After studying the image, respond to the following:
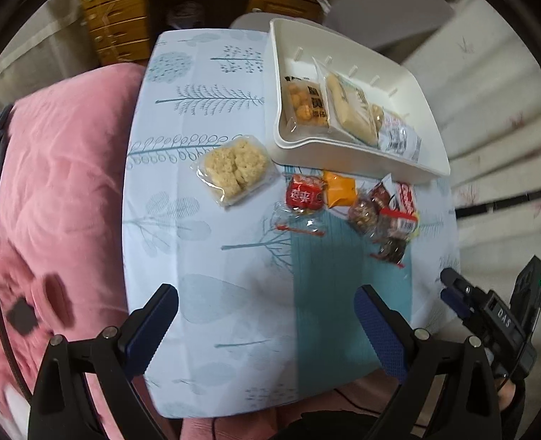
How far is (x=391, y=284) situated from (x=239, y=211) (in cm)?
26.3

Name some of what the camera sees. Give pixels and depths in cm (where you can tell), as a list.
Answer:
- table (194,252): 23.8 cm
- red packet (304,196): 25.4 cm
- pink quilt (58,198)
- orange packet (340,189): 28.6 cm
- white bin (336,152): 23.2 cm

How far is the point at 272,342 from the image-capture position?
0.791 ft

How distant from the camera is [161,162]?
24.4 cm

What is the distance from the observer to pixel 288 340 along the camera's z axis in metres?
0.247

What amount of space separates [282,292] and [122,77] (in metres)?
0.604

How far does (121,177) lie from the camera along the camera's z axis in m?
0.398

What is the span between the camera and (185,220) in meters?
0.241

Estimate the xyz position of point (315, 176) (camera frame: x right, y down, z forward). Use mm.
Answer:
(57, -55, 275)

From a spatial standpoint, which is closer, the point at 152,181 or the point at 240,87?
the point at 152,181

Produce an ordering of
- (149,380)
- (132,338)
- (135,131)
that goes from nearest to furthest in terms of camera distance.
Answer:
1. (132,338)
2. (149,380)
3. (135,131)

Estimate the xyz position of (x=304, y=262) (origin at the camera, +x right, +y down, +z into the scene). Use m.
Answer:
(0.043, 0.053, 0.271)

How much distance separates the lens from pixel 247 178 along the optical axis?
0.793ft

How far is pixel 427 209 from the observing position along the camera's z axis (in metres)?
0.363

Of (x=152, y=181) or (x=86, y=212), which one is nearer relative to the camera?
(x=152, y=181)

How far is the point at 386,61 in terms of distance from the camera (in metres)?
0.303

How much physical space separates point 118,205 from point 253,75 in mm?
372

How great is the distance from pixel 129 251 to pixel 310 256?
0.731 ft
